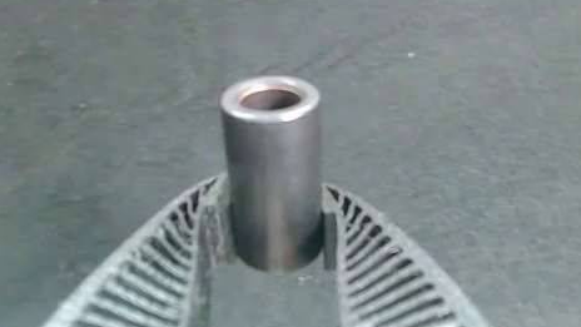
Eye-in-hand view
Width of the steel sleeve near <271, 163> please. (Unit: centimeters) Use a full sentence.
The steel sleeve near <271, 163> measures 1.9 centimeters across.

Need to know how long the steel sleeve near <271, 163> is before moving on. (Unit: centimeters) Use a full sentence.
The true length of the steel sleeve near <271, 163>, not its pixel size, is 4.2 centimeters.

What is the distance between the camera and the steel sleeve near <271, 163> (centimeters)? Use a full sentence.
The steel sleeve near <271, 163> sits 11.0 centimeters from the camera.

